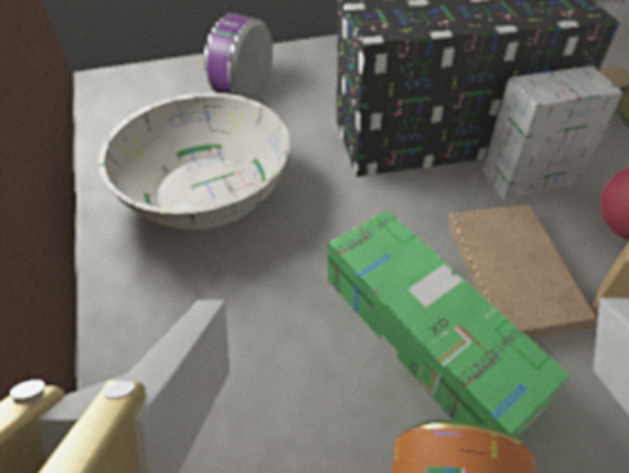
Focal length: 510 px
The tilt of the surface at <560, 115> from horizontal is 90°.
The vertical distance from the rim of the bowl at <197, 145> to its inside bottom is 2.0 in.
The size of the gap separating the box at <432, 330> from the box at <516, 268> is 0.3 in.
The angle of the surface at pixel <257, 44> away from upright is 0°.
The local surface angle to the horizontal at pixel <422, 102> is 90°.
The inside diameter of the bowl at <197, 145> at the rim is 5.6 in.
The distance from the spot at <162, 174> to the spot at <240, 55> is 5.4 in.
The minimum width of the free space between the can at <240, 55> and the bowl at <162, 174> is 1.5 in.
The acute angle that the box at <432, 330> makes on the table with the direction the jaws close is 51°.
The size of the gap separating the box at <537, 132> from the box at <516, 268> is 0.8 in.
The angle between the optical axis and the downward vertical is 40°.
